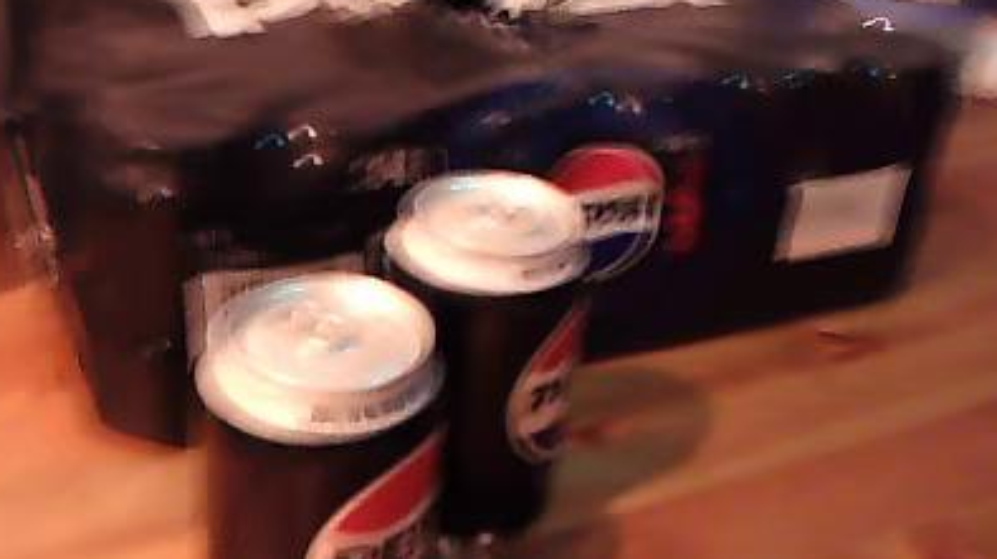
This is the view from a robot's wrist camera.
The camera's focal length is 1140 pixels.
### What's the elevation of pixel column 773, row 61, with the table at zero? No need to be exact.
~12 cm.

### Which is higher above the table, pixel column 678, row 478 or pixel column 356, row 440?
Pixel column 356, row 440.

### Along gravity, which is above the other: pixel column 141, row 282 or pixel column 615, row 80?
Pixel column 615, row 80.

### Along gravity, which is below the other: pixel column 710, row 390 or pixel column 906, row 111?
Pixel column 710, row 390.

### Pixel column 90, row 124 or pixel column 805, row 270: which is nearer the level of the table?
Pixel column 805, row 270.

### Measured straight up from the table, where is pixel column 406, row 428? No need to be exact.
~10 cm.

